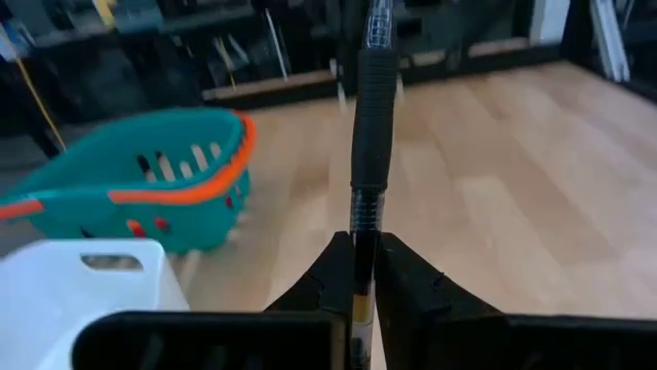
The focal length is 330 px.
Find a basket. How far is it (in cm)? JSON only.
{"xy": [160, 204], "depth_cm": 28.1}
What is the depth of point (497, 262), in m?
0.27
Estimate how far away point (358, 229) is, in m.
0.10
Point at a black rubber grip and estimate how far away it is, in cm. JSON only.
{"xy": [377, 60], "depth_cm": 9.0}
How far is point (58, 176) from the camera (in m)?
0.35
